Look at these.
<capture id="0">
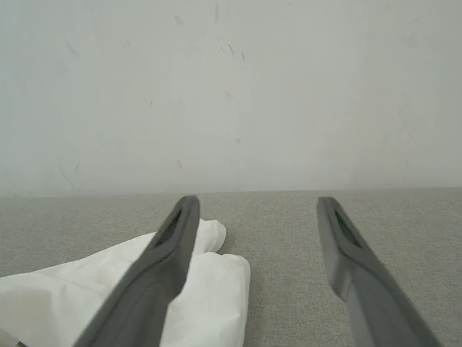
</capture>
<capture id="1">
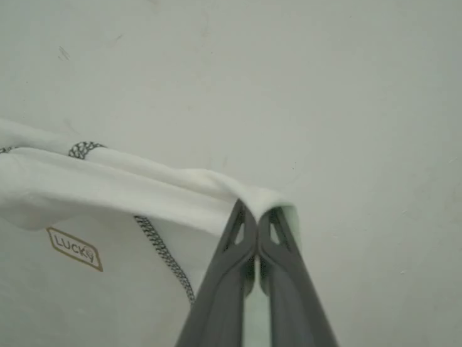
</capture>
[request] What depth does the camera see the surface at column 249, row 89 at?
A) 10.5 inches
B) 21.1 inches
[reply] A
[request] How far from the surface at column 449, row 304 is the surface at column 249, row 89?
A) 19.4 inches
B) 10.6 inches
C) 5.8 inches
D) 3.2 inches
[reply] B
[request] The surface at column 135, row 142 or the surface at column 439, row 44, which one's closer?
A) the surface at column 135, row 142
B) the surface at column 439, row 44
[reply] B
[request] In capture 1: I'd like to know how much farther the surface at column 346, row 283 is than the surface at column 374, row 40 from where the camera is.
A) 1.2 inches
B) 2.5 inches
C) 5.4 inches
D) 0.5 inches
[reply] B
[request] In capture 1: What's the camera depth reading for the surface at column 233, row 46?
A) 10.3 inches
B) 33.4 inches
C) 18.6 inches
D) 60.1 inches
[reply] A
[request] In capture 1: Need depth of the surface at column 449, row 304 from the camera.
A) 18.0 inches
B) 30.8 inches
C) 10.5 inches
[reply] C
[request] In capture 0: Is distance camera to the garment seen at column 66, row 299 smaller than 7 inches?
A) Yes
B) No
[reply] B
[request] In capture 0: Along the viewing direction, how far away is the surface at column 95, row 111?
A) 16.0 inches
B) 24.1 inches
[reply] B
